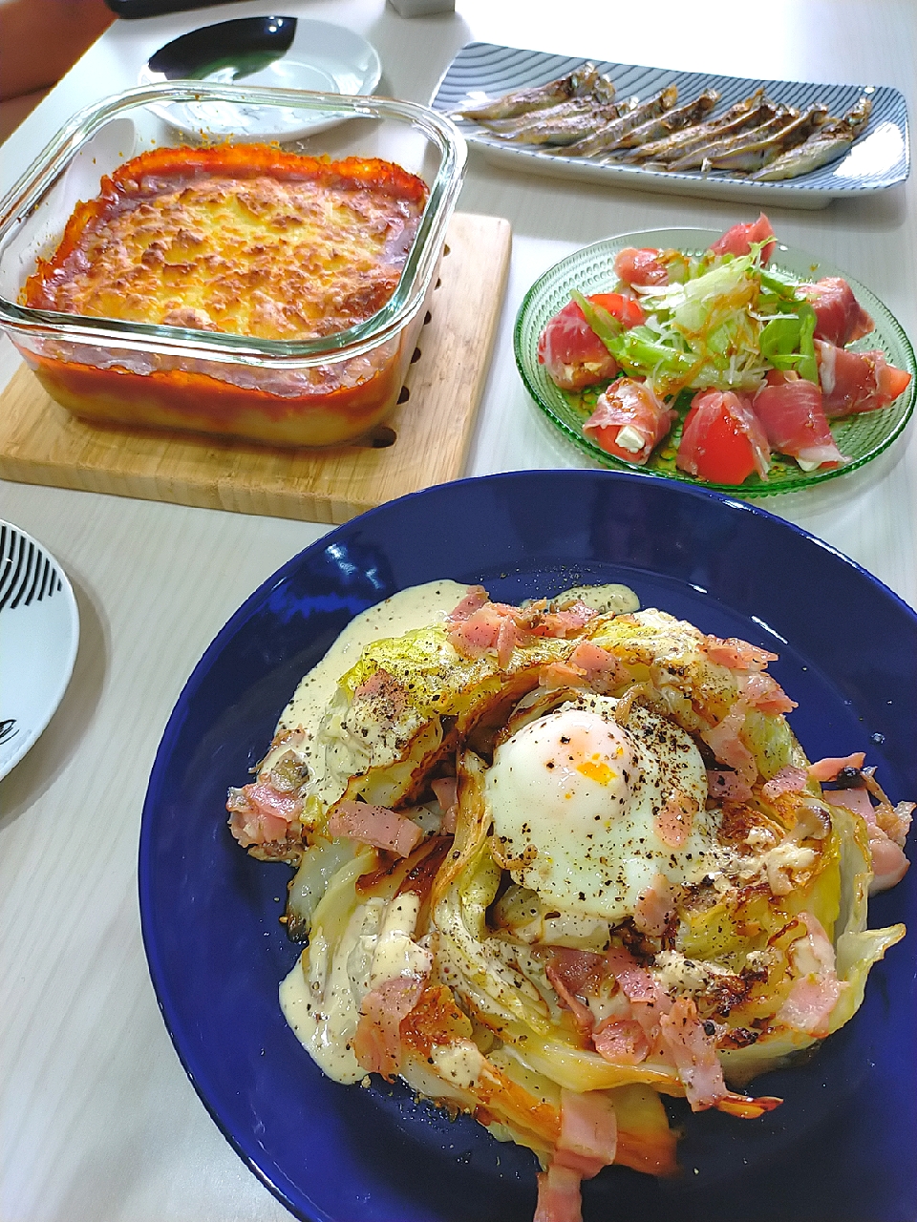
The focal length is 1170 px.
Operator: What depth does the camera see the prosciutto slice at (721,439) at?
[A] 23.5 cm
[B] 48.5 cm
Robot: [B] 48.5 cm
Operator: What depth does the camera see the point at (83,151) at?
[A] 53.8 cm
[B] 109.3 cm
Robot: [A] 53.8 cm
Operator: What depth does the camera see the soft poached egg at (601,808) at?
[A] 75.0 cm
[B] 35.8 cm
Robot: [B] 35.8 cm
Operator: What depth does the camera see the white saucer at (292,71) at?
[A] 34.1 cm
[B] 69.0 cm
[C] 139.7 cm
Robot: [B] 69.0 cm
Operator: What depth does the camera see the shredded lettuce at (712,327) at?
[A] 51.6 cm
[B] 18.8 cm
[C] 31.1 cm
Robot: [A] 51.6 cm
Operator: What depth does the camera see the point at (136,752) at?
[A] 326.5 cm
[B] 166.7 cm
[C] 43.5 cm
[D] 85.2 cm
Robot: [C] 43.5 cm
